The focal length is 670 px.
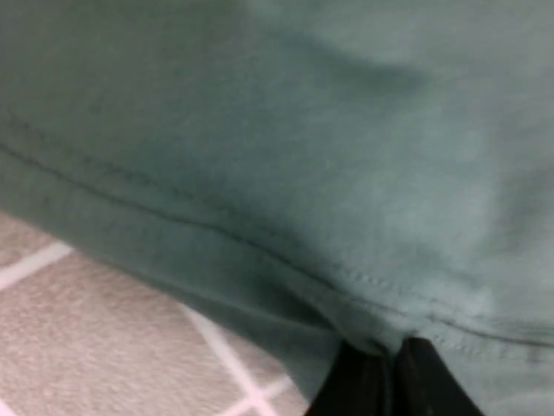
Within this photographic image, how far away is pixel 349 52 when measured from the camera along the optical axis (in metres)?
0.115

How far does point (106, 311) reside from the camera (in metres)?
0.130

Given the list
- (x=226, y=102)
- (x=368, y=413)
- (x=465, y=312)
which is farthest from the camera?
(x=465, y=312)

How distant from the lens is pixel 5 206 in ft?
0.388

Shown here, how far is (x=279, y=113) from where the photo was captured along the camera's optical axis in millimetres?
115

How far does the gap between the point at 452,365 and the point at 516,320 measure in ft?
0.055

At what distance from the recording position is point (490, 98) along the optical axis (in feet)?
0.399

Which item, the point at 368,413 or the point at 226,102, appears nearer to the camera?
the point at 368,413

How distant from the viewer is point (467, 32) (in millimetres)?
117

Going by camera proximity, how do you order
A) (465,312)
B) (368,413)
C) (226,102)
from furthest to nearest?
(465,312), (226,102), (368,413)

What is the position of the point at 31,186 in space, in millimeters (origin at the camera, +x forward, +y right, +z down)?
(117, -40, -4)

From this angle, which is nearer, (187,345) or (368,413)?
(368,413)

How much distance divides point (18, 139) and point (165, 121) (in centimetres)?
2.3

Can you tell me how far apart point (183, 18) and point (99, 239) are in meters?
0.041

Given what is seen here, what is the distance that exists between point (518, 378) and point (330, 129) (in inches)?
2.78

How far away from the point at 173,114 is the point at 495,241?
66 millimetres

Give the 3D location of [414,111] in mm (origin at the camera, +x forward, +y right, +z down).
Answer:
(120, 25, -18)

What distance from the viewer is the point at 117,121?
11.4 cm

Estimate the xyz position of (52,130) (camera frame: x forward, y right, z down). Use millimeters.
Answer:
(114, -36, -12)

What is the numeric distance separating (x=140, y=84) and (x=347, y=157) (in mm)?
36

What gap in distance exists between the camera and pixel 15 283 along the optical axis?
12.6cm

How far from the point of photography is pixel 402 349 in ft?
0.348
